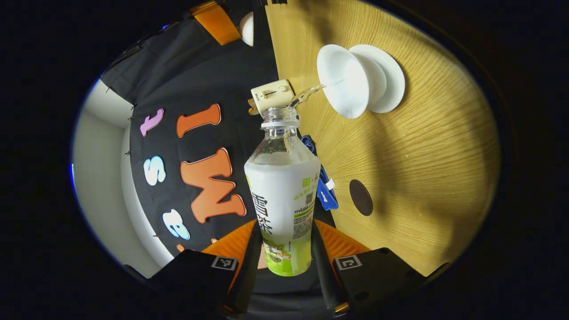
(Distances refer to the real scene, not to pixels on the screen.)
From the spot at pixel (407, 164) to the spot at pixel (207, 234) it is 31.4 in.
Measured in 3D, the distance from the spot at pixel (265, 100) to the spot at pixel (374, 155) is 17.2 in.
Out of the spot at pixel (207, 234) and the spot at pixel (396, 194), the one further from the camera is the spot at pixel (207, 234).
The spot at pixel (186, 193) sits 22.9 in from the camera.
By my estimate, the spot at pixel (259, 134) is 25.3 in from the camera.
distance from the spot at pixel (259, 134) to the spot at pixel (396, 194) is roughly 23.7 in
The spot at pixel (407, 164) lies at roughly 4.5 in from the camera.
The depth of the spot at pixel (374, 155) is 7.2 in.
